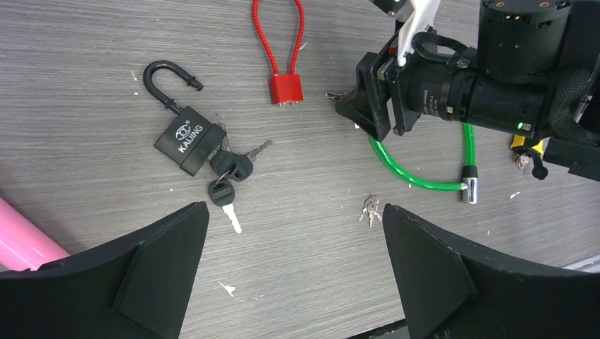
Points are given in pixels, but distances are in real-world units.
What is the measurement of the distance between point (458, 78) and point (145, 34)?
11.77 inches

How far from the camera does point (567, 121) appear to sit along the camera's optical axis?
0.205 meters

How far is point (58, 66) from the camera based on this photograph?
0.278 meters

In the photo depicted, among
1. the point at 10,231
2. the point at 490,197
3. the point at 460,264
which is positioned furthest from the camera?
the point at 490,197

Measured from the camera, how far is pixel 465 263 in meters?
0.076

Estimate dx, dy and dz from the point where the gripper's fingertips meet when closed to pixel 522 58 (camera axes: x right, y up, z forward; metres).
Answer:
(0.151, 0.093, 0.051)

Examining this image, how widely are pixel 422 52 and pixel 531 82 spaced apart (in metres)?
0.089

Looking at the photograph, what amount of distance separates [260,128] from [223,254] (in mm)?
147

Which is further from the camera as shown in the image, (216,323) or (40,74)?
(216,323)

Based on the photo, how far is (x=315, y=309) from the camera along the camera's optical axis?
1.257 feet

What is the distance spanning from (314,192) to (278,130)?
0.089 meters

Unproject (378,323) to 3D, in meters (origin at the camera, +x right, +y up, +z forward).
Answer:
(0.109, -0.213, 0.421)

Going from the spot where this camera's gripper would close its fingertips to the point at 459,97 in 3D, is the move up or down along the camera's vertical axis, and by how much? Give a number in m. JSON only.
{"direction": "up", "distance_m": 0.079}

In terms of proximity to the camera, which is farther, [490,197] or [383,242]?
[490,197]

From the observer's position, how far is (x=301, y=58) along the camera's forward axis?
37.1 centimetres

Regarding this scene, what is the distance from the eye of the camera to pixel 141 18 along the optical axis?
304 mm

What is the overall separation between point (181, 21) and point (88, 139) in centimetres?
15.1

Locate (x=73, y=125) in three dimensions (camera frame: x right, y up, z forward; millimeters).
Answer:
(-212, 42, 284)

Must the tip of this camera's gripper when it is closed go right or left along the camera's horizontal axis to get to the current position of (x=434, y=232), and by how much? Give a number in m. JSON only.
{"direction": "right", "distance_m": 0.047}

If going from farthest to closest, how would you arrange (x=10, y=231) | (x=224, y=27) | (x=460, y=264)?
(x=224, y=27)
(x=10, y=231)
(x=460, y=264)

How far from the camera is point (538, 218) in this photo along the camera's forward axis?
21.91 inches

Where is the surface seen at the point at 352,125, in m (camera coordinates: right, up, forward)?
(0.068, 0.059, 0.400)

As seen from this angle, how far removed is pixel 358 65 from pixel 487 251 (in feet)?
0.728

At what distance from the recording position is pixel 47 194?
10.90 inches

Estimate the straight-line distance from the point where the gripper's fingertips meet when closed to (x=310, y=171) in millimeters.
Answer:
230

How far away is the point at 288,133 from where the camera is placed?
1.201 ft

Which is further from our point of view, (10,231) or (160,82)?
(160,82)
